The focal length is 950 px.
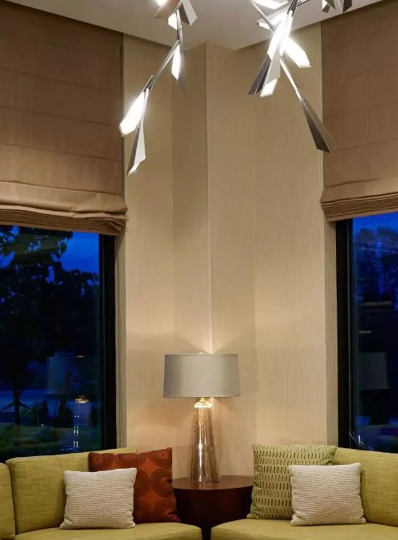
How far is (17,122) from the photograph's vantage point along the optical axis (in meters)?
5.49

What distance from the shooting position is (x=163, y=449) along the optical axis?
5455 millimetres

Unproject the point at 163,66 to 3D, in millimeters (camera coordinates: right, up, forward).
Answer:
(-129, 777, 3748)

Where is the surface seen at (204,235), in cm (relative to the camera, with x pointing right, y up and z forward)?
(4, 21, 584)

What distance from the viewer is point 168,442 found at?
5927 mm

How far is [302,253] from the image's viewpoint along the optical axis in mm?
5771

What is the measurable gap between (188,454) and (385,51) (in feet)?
8.77

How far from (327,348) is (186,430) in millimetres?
1046

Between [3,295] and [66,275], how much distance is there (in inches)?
17.1

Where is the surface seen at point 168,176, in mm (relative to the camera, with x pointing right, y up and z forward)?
(-184, 587, 6140)

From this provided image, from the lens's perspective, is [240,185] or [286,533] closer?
[286,533]

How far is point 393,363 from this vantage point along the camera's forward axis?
546 cm

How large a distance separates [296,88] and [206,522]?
272 cm

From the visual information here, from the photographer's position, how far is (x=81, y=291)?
5860mm

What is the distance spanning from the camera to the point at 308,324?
224 inches

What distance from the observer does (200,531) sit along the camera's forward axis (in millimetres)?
5062

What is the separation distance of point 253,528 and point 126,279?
1760mm

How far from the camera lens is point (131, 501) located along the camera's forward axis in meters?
5.05

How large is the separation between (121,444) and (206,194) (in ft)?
5.27
